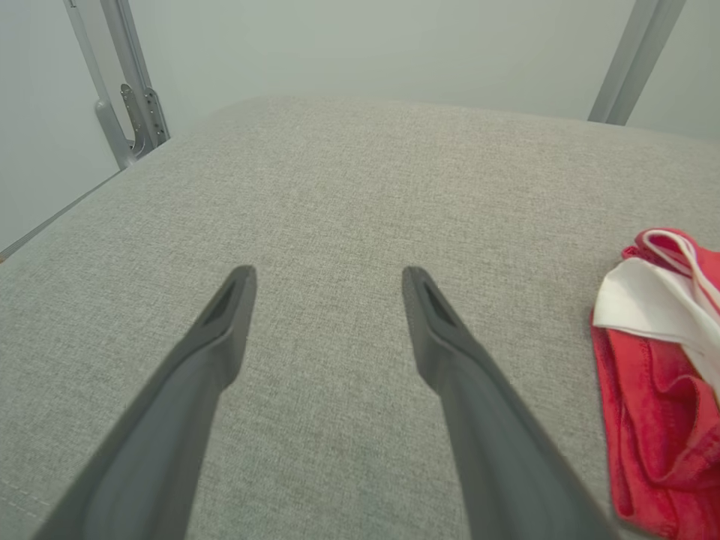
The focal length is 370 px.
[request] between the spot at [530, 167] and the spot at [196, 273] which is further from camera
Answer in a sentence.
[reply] Comparing the spot at [530, 167] with the spot at [196, 273], the object at greater depth is the spot at [530, 167].
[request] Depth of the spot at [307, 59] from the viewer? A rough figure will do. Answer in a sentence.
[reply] The spot at [307, 59] sits 68 cm from the camera.
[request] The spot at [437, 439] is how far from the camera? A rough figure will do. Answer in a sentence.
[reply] Relative to the camera, the spot at [437, 439] sits at a depth of 16 cm.
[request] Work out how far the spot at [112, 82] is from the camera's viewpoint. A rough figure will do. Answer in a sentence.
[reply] The distance between the camera and the spot at [112, 82] comes out to 69 cm.
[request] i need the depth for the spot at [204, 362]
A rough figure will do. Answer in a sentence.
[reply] Relative to the camera, the spot at [204, 362] sits at a depth of 7 cm.
